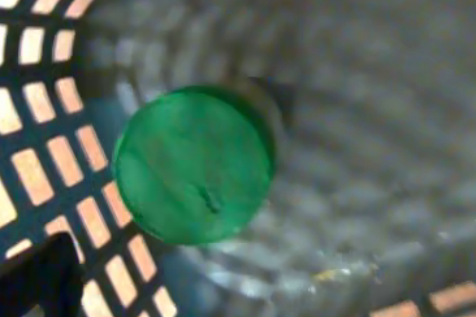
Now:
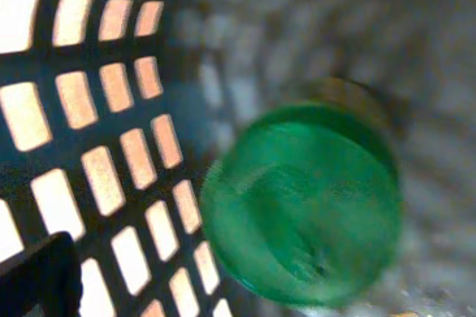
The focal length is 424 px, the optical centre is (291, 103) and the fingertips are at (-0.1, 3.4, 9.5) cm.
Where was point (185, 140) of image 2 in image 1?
[109, 148]
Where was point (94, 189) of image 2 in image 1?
[25, 183]
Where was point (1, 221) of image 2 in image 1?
out of view
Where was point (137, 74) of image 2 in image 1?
[58, 92]
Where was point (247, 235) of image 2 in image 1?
[152, 193]
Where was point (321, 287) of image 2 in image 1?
[216, 223]
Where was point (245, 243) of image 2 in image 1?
[151, 199]
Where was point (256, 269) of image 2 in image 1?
[163, 219]
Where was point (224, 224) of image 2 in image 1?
[131, 185]
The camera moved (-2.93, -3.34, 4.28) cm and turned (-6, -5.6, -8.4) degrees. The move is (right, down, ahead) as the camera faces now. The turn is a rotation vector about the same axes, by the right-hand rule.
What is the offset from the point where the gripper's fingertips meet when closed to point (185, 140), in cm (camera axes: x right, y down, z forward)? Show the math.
In image 1: (109, 148)
Lens distortion: small
Corrected for the turn = (109, 148) rotated by (6, 5.6, 8.4) degrees = (155, 80)
Parallax in y = 80 - 140 = -60 px
Pixels from centre = 80 - 103 = -23 px
Depth = (focal length * move down - pixels from centre * move ahead) / parallax = (424 * (-3.34) - (-23) * 4.28) / (-60) = (-1416.16 - (-98.44)) / (-60) = -1317.72 / (-60) = 22.0 cm
Right of the camera = (x - centre x) * depth / focal length = (185 - 291) * 22.0 / 424 = -5.5 cm
Down from the camera = (y - centre y) * depth / focal length = (140 - 103) * 22.0 / 424 = 1.9 cm
Offset = (right, down, depth) - fingertips = (-5.5, 1.9, 22.0) - (-0.1, 3.4, 9.5) = (-5.4, -1.5, 12.5) cm
Is that point where the fingertips would close? no
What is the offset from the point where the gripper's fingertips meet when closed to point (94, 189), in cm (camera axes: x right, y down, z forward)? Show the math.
In image 1: (25, 183)
Lens distortion: small
Corrected for the turn = (25, 183) rotated by (6, 5.6, 8.4) degrees = (77, 101)
Parallax in y = 101 - 189 = -88 px
Pixels from centre = 101 - 103 = -2 px
Depth = (focal length * move down - pixels from centre * move ahead) / parallax = (424 * (-3.34) - (-2) * 4.28) / (-88) = (-1416.16 - (-8.56)) / (-88) = -1407.6 / (-88) = 16.0 cm
Right of the camera = (x - centre x) * depth / focal length = (94 - 291) * 16.0 / 424 = -7.4 cm
Down from the camera = (y - centre y) * depth / focal length = (189 - 103) * 16.0 / 424 = 3.2 cm
Offset = (right, down, depth) - fingertips = (-7.4, 3.2, 16.0) - (-0.1, 3.4, 9.5) = (-7.3, -0.2, 6.5) cm
Is that point where the fingertips would close? no
